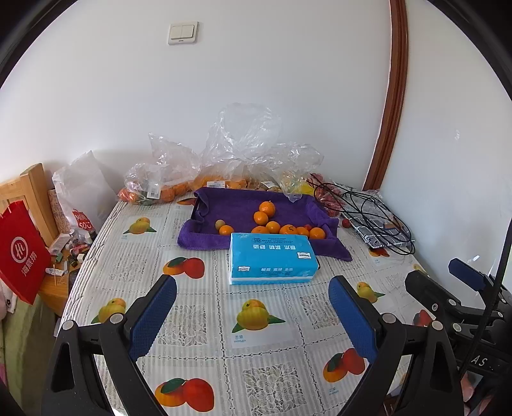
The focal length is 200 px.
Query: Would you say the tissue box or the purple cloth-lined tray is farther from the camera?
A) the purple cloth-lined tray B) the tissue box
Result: A)
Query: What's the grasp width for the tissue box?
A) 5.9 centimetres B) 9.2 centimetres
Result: B)
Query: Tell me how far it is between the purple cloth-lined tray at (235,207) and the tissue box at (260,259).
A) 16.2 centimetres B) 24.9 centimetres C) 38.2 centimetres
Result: B)
